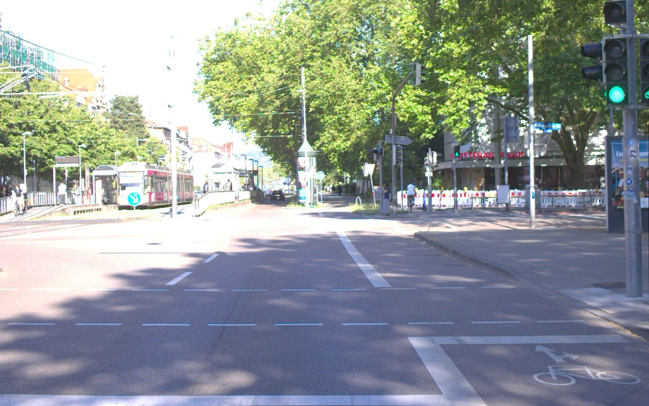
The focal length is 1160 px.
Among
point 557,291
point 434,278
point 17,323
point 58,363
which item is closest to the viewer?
point 58,363

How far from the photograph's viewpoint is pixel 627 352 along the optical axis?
34.9ft

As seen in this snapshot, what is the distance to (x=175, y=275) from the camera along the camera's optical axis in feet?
64.4

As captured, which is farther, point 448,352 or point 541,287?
point 541,287

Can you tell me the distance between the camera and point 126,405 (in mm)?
8052

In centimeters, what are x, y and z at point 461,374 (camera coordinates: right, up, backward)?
(113, -142, -942)

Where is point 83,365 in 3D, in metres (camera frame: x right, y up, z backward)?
(-2.01, -1.39, -9.75)

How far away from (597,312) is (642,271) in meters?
4.57

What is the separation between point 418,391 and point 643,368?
223 centimetres

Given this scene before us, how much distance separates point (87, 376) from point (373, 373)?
2.32 metres

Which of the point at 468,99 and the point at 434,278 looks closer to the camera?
the point at 434,278

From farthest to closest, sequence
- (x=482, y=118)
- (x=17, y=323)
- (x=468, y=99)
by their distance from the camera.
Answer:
(x=482, y=118)
(x=468, y=99)
(x=17, y=323)

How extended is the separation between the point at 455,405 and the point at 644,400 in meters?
1.38

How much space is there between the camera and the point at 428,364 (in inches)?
391

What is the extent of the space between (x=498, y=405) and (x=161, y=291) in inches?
353

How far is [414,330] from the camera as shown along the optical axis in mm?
12044

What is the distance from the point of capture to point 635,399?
27.4 feet

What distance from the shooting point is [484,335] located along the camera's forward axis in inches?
458

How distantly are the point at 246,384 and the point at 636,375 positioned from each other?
3187 millimetres

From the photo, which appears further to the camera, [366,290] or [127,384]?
[366,290]

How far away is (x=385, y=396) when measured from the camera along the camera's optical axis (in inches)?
334

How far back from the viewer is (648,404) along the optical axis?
818cm

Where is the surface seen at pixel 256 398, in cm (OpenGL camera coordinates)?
(-47, -143, -840)
